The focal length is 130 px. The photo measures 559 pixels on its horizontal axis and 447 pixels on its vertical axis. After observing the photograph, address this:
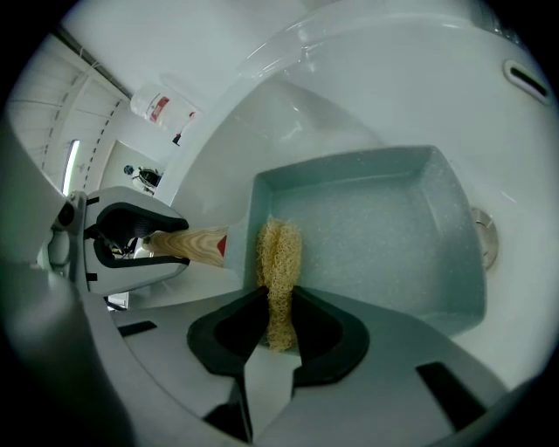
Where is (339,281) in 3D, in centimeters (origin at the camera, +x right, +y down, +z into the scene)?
(5.3, 5.2, 10.8)

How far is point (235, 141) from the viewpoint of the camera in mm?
157

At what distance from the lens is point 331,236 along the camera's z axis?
12.3 cm

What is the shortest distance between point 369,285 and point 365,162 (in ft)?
0.38

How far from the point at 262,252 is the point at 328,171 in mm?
104

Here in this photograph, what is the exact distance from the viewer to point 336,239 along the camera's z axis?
4.72 inches

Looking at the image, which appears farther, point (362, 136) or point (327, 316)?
point (362, 136)

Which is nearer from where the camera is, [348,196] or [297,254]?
[297,254]

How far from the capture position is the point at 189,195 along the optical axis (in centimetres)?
15.4

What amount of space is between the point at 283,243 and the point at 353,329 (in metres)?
0.07

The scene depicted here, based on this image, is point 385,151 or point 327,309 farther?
point 385,151

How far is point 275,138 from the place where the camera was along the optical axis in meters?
0.17

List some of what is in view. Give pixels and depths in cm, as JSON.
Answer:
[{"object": "scourer", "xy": [280, 257], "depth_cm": 10.2}, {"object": "pan", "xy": [375, 228], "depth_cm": 10.7}]

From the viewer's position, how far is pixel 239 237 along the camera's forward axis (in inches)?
4.55

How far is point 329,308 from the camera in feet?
0.22

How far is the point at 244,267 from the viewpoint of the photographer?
0.345 feet

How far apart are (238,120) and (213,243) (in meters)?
0.16

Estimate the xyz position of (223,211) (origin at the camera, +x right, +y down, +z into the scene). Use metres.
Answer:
(-0.082, -0.018, 0.178)
